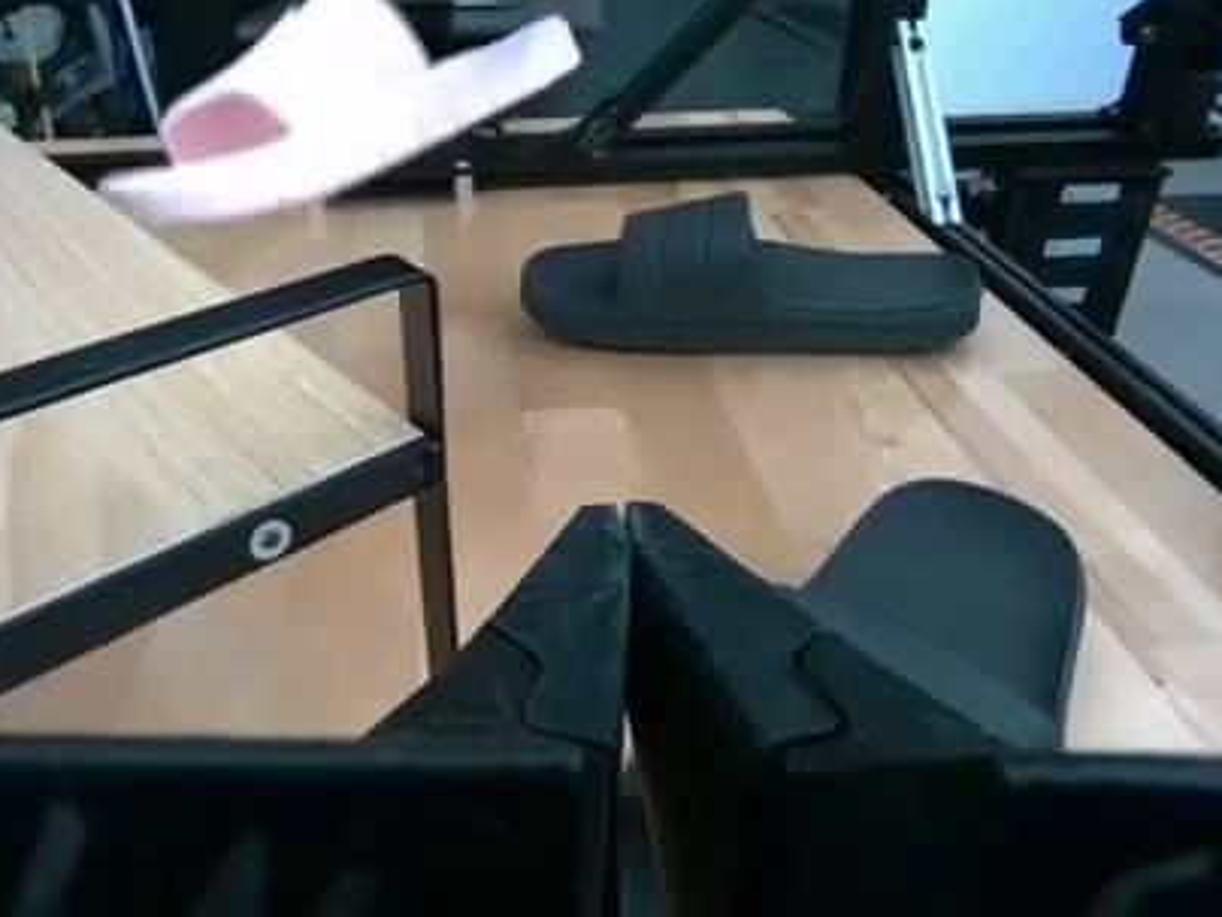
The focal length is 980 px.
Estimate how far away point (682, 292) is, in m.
0.49
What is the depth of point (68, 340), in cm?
22.1
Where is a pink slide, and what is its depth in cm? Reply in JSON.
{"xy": [334, 101], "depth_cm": 36.4}
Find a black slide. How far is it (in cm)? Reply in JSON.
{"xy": [691, 285], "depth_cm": 48.5}
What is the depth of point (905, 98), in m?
0.69
